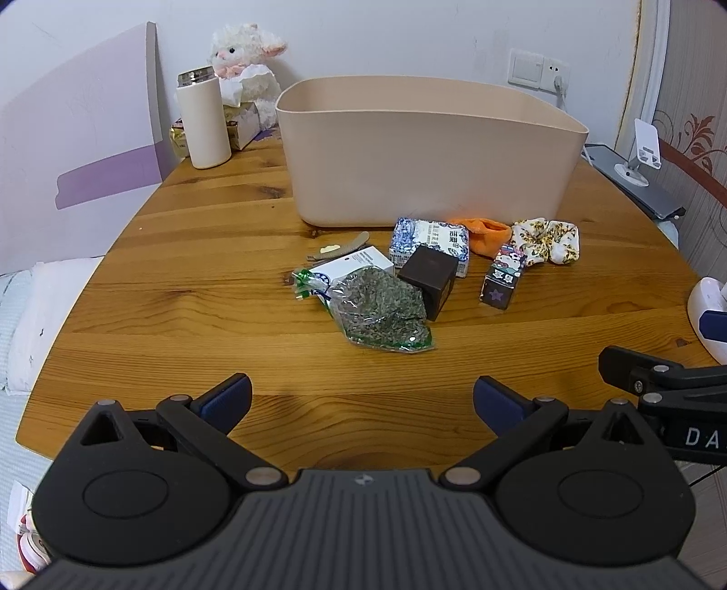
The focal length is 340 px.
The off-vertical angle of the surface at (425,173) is 5°.
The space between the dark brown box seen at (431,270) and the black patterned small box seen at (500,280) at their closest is 2 centimetres.
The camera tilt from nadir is 45°.
